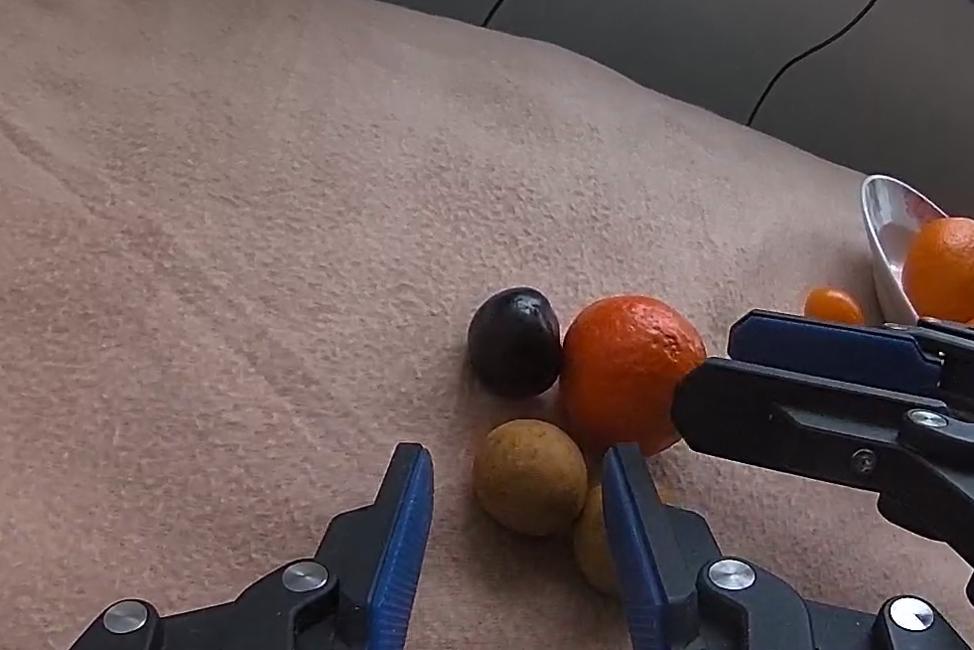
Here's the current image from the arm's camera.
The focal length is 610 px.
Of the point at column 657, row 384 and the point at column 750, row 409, the point at column 657, row 384 is lower.
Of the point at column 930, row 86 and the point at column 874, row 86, the point at column 930, row 86 is higher.
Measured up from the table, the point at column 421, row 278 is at 0.000 m.
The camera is 0.123 m above the table.
